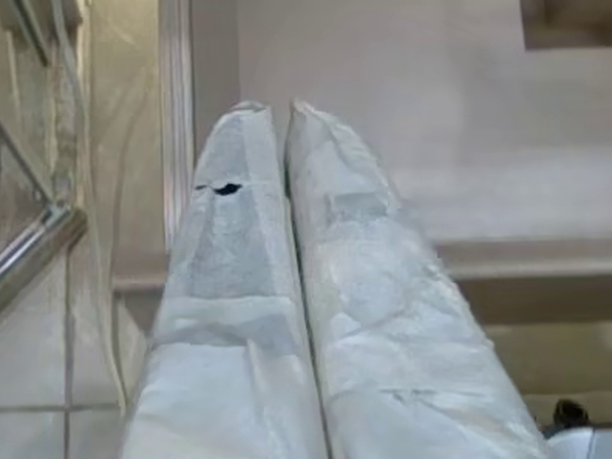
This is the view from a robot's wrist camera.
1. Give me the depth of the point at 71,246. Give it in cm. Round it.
92
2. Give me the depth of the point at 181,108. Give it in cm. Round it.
55
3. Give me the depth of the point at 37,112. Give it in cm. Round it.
85
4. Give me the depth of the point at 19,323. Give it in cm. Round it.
89
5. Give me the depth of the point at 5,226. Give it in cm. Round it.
88
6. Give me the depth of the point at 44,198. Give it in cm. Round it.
87
